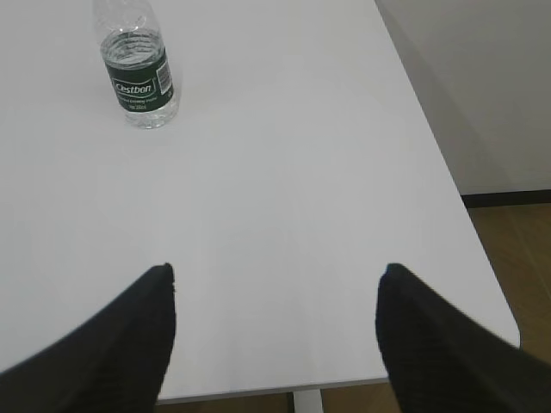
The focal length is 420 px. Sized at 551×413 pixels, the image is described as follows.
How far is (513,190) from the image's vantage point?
1298 mm

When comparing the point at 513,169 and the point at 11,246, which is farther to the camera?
the point at 513,169

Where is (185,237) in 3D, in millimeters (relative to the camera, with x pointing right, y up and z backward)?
(-83, -43, -383)

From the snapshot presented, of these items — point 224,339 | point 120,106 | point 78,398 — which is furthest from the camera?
point 120,106

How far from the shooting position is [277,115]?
0.484m

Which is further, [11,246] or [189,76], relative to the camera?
[189,76]

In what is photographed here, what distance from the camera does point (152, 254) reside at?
37.2 cm

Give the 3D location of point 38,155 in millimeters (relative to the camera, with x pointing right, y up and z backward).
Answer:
(-245, 37, -437)

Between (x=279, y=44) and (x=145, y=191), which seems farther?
(x=279, y=44)

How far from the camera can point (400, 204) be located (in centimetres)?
41.2

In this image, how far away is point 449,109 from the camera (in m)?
0.963

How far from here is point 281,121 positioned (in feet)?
1.570

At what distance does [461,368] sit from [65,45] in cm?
60.7

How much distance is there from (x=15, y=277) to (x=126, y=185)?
0.122 m

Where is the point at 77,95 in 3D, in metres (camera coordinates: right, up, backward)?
(-0.232, 0.110, -0.495)

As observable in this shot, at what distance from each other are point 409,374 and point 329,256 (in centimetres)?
28.2

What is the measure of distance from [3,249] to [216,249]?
0.184 meters

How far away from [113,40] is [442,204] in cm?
34.4

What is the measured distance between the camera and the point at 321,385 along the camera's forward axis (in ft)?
1.025

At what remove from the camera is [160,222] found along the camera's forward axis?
392mm

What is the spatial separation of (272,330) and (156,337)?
0.249 m

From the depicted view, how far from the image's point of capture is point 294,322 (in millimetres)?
338

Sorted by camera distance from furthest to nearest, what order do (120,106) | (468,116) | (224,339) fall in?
(468,116) > (120,106) > (224,339)
